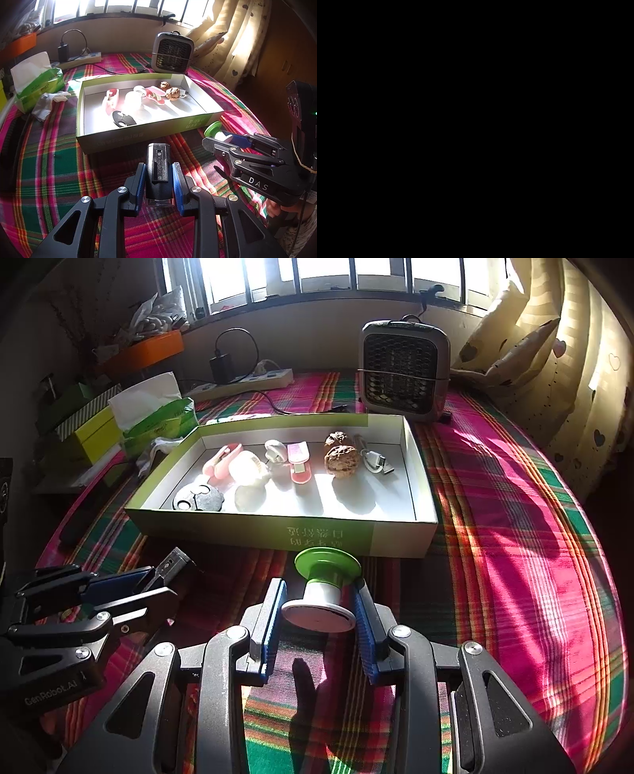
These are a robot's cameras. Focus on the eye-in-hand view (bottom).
Question: At what distance from the camera does pixel column 337, row 422 appear in meters? Format: JSON
Answer: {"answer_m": 0.234}

Question: camera-to-pixel column 472, row 354 minus camera-to-pink clip @ column 299, row 462 in meters? Format: JSON
Answer: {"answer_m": 0.156}

Question: Along the viewing direction, how far away is pixel column 262, row 629 in meters? Format: JSON
Answer: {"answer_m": 0.080}

Question: How far does pixel column 325, row 386 lie from the point of view of this shot in meters? Format: JSON
Answer: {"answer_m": 0.410}

Question: Between the pink clip @ column 299, row 462 and pixel column 341, row 470, what's the distance in meters? Format: JSON
Answer: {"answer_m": 0.035}

Question: Estimate how far from the lens pixel column 255, row 444 is. Answer in meters. Format: JSON
Answer: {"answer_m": 0.267}

